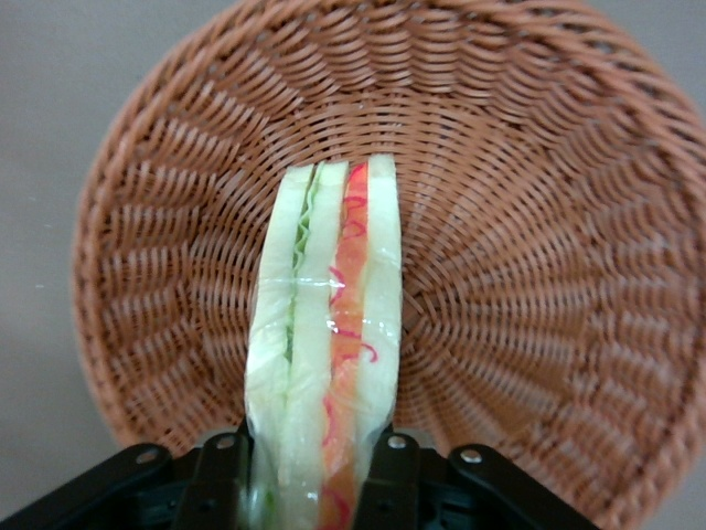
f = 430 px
How do the spot at pixel (391,179) and the sandwich compare, which is closer to the camera?
Answer: Going with the sandwich.
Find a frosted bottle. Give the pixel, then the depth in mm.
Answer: No frosted bottle in view, so I can't say.
